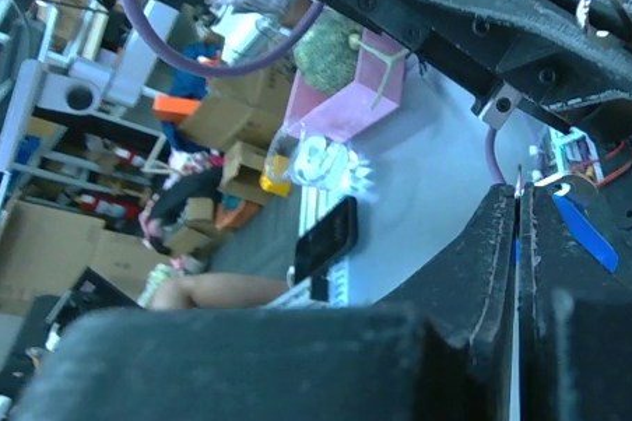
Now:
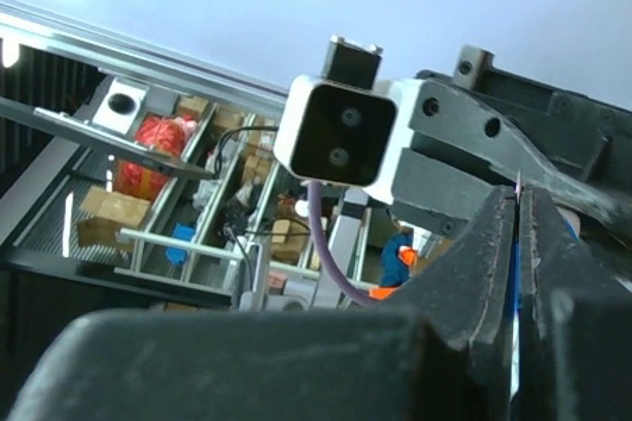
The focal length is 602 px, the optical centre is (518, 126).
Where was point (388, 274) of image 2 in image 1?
[179, 85]
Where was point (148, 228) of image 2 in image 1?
out of view
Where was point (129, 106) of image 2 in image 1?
out of view
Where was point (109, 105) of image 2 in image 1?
out of view
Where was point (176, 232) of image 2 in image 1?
out of view
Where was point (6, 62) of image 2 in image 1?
out of view
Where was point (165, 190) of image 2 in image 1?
out of view
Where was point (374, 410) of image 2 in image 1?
on the gripper
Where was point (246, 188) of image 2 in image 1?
out of view
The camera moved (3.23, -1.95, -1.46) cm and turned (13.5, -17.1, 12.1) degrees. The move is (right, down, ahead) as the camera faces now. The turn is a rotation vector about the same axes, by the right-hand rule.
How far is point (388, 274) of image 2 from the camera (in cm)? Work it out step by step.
Same point in image 1: (179, 85)
Lens distortion: small
Without the rotation = (179, 85) rotated by (-13.5, 17.1, -12.1) degrees = (395, 273)
Parallax in x = 395 - 388 = 7 px, too small to triangulate
Depth by eye ~ 329.0 cm
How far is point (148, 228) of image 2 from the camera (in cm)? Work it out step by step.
Same point in image 1: out of view, so can't triangulate
Depth by eye ~ 401.1 cm
